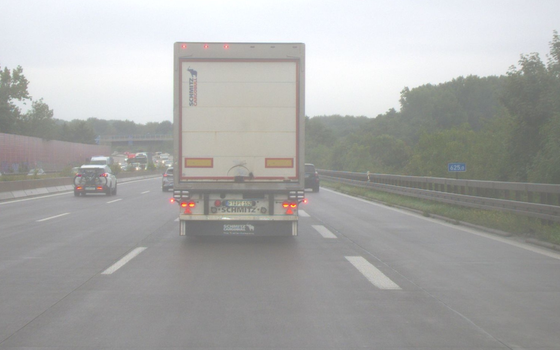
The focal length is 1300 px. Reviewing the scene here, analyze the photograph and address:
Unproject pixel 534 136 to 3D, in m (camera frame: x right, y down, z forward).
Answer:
(9.98, -1.48, 51.37)

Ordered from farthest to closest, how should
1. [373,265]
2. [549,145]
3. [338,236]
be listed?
[549,145] > [338,236] > [373,265]

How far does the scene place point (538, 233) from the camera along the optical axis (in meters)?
28.9

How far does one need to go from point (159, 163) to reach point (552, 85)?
28.5m

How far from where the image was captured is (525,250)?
78.7 feet

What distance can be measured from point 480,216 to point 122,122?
13.8 m

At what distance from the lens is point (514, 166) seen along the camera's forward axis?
5198cm

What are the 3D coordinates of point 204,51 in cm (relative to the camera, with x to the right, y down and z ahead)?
(-142, -233, 2463)

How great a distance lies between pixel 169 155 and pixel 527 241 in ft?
25.0

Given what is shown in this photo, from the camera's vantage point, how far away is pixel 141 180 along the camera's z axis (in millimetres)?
24601

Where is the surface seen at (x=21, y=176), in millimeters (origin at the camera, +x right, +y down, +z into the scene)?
(-12158, 72, 60978)

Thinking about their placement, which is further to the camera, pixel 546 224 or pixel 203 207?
pixel 546 224

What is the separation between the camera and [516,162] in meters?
52.7

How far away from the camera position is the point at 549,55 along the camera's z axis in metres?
50.9

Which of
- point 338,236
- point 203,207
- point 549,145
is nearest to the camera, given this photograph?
point 203,207

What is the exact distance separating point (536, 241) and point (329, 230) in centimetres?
571

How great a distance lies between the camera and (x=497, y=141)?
61971mm

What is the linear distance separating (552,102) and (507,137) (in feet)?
18.6

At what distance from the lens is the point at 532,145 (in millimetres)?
50960

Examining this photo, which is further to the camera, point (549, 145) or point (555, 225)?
point (549, 145)

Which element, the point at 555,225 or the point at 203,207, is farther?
the point at 555,225

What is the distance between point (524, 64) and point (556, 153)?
24.1ft

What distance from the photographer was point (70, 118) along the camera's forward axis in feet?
79.5
